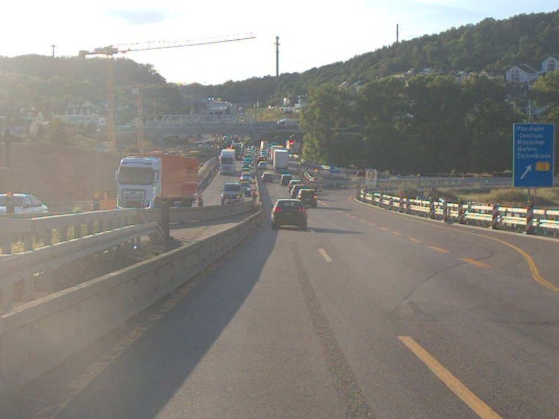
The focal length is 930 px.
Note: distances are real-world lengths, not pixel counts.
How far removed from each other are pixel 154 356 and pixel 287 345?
1.55 meters

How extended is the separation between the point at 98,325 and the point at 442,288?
8420mm

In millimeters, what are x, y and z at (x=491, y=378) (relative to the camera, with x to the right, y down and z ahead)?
(1899, 1444, 8382)

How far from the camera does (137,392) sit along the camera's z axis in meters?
7.60

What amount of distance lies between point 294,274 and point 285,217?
2469 centimetres

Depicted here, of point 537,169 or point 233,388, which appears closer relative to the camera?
point 233,388

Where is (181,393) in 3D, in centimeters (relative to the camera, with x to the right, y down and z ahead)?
(-80, 143, 766)

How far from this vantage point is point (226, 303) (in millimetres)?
14249

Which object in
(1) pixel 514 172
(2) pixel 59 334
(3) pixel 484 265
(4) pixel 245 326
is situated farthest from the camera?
(1) pixel 514 172

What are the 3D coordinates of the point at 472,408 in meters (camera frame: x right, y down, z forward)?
(1.46, 1.43, 7.08)

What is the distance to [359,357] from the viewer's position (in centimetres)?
957

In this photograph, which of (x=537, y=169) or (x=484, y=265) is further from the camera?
(x=537, y=169)

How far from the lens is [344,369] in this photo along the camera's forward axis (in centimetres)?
873

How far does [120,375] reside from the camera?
8.26m

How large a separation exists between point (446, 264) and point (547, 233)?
2050cm

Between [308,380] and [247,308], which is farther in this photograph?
[247,308]

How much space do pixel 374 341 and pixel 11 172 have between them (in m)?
69.5

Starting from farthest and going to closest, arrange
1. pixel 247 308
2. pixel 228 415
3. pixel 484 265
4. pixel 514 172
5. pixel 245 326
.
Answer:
pixel 514 172
pixel 484 265
pixel 247 308
pixel 245 326
pixel 228 415

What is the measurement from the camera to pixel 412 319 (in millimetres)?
12352

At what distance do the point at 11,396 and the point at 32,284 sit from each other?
25.6ft

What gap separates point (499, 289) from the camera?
17.0m

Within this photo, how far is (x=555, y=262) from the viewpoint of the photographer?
84.6ft

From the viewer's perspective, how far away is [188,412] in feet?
22.6
